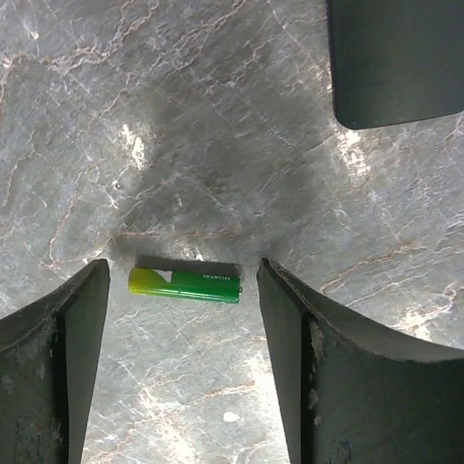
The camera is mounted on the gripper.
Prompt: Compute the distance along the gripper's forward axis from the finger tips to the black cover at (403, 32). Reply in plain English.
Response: Around 3.0 centimetres forward.

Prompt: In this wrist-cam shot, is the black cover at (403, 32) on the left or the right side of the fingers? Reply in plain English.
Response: For the black cover at (403, 32), it's right.

